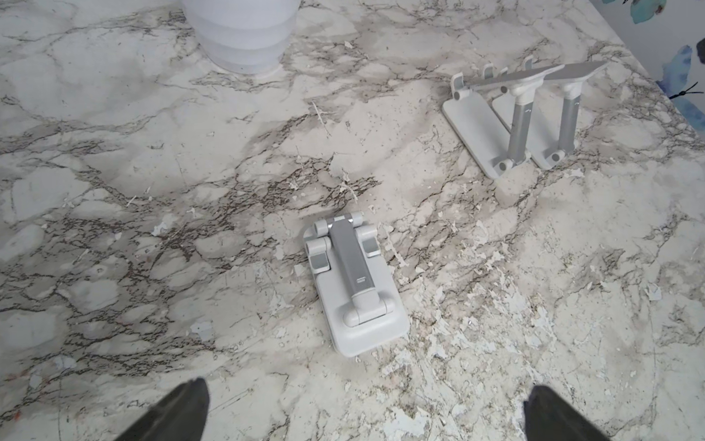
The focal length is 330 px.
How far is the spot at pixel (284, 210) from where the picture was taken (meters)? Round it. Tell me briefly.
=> The distance from the camera to the spot at pixel (284, 210) is 0.32m.
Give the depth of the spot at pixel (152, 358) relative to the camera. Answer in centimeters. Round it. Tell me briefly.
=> The spot at pixel (152, 358) is at a depth of 26cm.
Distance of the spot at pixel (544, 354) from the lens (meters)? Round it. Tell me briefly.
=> The camera is separated from the spot at pixel (544, 354) by 0.32m.
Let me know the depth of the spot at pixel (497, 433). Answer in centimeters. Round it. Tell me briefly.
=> In this image, the depth of the spot at pixel (497, 433) is roughly 29cm.
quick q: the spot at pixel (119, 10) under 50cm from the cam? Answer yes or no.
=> Yes
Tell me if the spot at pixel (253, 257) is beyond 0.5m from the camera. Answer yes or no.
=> No
